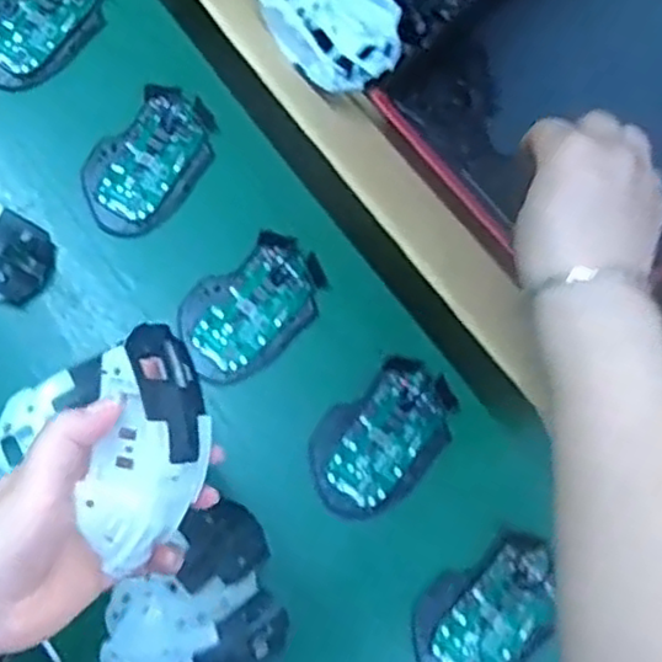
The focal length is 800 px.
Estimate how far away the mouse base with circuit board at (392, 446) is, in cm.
55.6
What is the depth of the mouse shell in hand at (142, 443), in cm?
36.4
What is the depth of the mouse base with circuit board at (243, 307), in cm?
57.5
